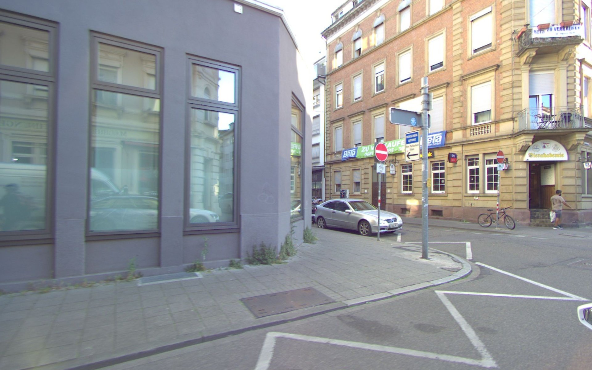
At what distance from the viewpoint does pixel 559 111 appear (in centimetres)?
1497

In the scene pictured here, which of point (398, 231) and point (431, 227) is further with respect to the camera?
point (431, 227)

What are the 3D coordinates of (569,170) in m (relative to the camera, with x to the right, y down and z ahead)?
(13.29, -0.79, 14.89)

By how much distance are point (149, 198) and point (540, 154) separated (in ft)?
57.9

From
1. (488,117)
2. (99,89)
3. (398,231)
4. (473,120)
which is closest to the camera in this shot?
(99,89)

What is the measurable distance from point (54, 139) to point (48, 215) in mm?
1094

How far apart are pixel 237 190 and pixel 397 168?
18.0 m

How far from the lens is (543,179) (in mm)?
16170

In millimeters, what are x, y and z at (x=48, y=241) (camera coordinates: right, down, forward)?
(-3726, 775, 4521)

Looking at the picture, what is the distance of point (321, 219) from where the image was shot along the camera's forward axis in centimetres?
1413

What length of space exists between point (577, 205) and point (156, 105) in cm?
1950

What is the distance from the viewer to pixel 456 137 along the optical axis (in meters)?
18.0

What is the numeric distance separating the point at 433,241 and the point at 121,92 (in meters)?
9.37

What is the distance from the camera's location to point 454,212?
17986mm

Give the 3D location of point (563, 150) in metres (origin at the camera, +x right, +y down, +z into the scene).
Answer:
(13.06, -1.76, 14.95)

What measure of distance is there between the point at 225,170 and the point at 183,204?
1.22 meters

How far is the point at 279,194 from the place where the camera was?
21.7 feet

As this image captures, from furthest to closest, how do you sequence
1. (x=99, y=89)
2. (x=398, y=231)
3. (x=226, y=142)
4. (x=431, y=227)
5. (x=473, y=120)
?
(x=473, y=120)
(x=431, y=227)
(x=398, y=231)
(x=226, y=142)
(x=99, y=89)

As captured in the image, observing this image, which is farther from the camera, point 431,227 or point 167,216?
point 431,227

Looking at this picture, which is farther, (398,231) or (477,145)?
(477,145)

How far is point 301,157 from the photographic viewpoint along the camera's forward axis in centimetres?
882

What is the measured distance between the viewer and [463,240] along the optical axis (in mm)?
9902

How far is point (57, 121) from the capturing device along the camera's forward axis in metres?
4.52
